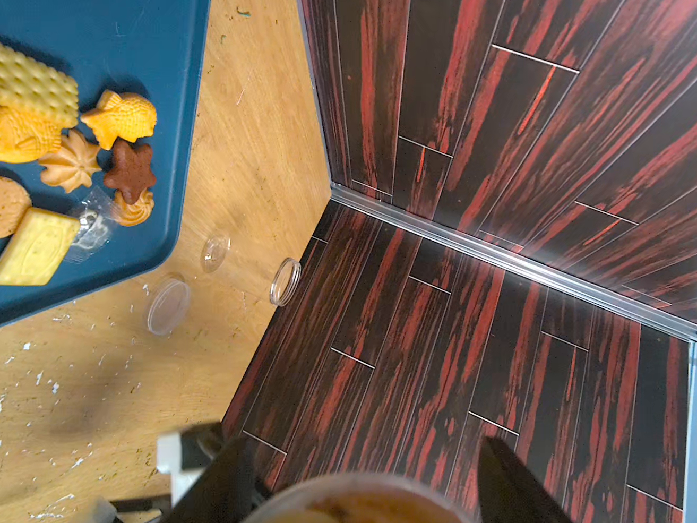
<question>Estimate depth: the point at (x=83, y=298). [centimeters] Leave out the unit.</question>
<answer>34</answer>
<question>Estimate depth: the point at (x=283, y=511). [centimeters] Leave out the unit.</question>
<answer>7</answer>
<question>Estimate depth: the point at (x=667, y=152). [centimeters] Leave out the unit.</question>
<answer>46</answer>
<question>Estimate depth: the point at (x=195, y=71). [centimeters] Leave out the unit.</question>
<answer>34</answer>
